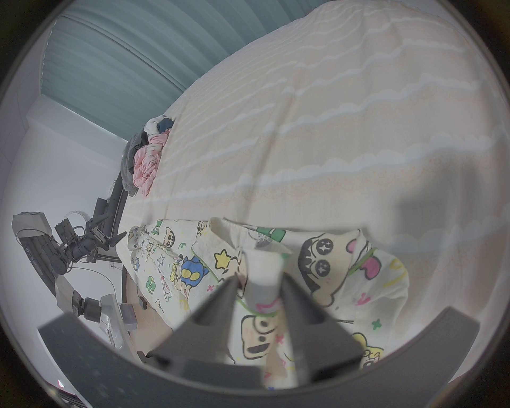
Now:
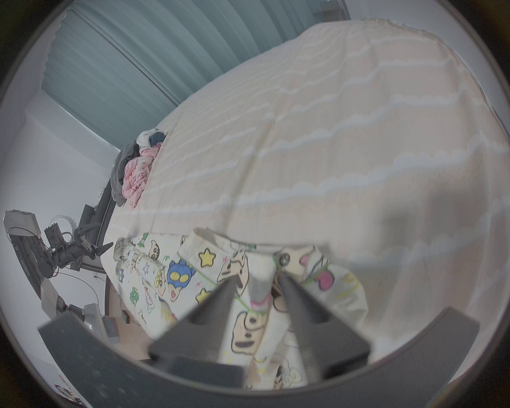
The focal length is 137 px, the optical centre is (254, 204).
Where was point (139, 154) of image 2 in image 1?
[147, 142]
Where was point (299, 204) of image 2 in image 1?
[332, 183]
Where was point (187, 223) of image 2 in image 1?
[204, 207]
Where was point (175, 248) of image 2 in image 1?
[191, 234]
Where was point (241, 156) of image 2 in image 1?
[260, 133]
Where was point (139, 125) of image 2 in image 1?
[146, 115]
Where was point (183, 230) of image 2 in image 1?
[200, 215]
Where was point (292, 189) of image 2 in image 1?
[322, 166]
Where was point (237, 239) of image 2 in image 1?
[262, 223]
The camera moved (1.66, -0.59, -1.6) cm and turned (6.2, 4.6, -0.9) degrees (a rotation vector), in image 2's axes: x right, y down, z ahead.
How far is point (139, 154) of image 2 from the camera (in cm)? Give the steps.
Match in image 1: (147, 142)
Lens distortion: too large to triangulate
Estimated depth ~ 53.3 cm
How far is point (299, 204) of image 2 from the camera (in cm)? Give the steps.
Match in image 1: (332, 183)
Lens distortion: too large to triangulate
Estimated depth ~ 14.2 cm
